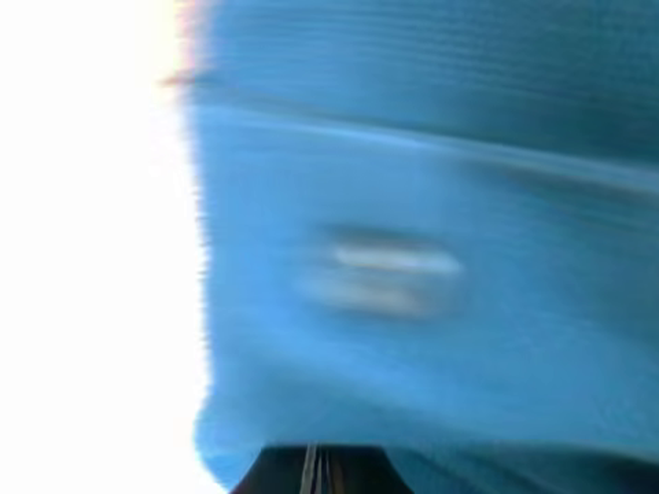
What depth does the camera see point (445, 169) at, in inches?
4.2 in

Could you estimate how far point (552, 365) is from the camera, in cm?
11.3 cm

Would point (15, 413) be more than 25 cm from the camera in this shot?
no

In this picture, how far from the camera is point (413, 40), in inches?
3.9 in

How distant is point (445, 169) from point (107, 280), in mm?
93 mm

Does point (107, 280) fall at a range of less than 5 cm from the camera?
no

